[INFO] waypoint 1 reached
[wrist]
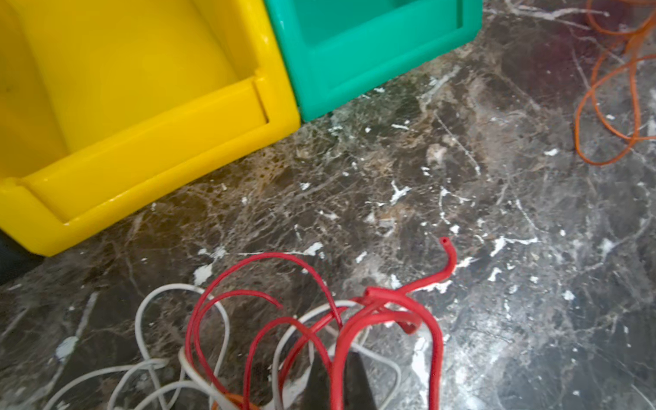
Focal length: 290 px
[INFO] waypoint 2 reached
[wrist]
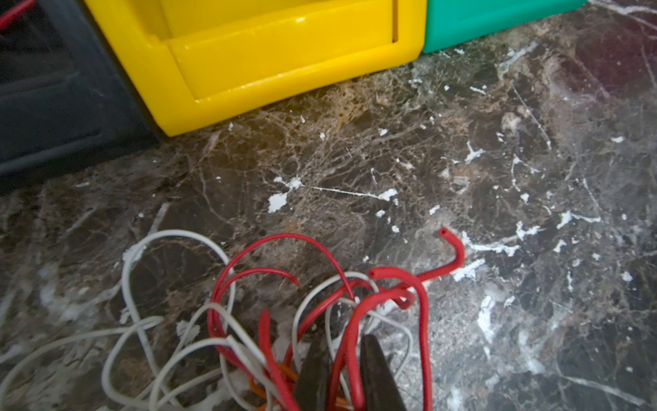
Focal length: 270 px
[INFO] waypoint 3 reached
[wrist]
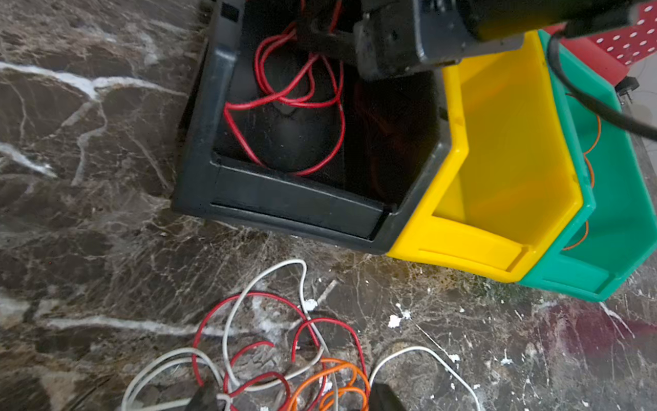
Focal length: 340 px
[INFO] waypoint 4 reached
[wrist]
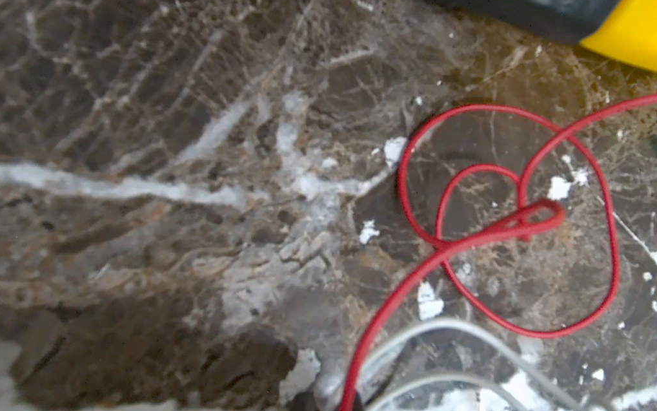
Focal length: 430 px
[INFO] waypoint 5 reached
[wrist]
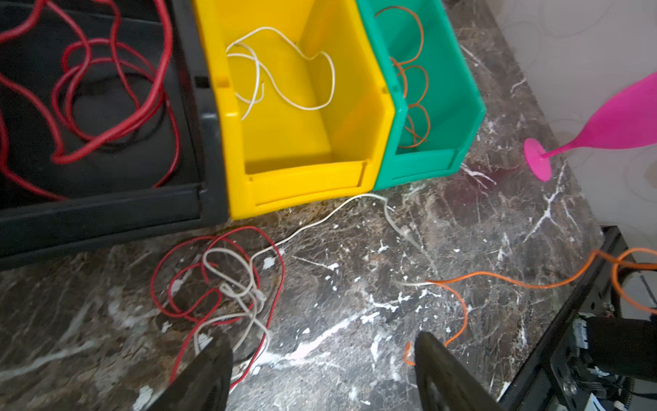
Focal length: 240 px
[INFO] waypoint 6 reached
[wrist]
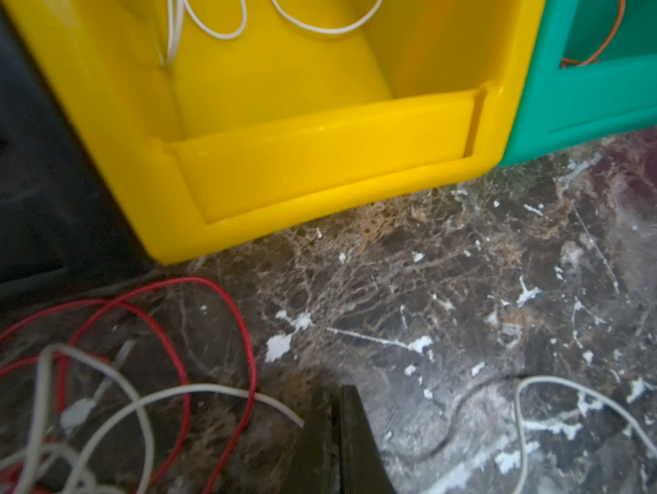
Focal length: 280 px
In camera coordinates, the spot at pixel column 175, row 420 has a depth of 4 in.
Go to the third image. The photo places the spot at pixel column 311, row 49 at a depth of 8 in.
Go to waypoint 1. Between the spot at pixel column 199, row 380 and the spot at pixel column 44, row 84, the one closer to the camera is the spot at pixel column 199, row 380.
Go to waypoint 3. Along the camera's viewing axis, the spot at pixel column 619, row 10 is 4 in out.
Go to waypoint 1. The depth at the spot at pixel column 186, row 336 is 5 in.
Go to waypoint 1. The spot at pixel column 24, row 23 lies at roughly 7 in from the camera.
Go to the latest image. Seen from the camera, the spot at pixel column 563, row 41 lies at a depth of 3 in.
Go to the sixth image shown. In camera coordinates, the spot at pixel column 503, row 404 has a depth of 4 in.
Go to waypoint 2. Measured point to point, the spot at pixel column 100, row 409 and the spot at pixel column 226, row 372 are 2 in apart.
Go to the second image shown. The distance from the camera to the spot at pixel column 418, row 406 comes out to 5 in.
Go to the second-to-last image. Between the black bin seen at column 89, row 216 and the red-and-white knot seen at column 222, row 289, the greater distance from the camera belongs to the red-and-white knot.
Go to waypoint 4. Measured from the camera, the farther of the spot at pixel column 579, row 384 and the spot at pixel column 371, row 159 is the spot at pixel column 579, row 384.
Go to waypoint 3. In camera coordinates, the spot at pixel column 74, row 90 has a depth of 6 in.
